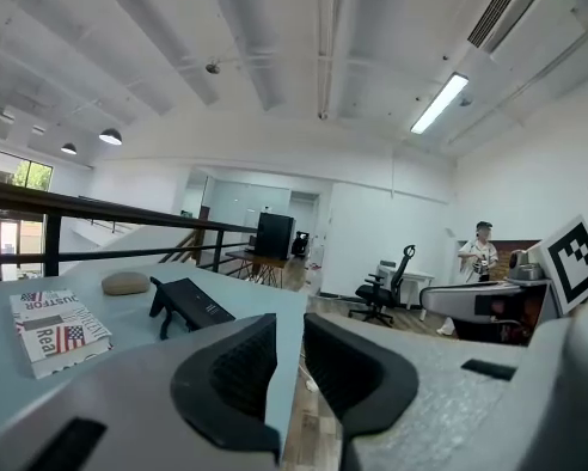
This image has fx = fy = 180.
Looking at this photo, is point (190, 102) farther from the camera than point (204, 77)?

yes

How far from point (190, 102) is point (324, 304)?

about 5.22m

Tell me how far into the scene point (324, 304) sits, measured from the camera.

about 2.79m

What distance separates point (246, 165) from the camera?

about 3.39m

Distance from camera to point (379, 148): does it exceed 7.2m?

no

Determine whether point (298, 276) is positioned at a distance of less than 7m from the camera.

yes

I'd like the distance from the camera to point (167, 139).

about 3.57m

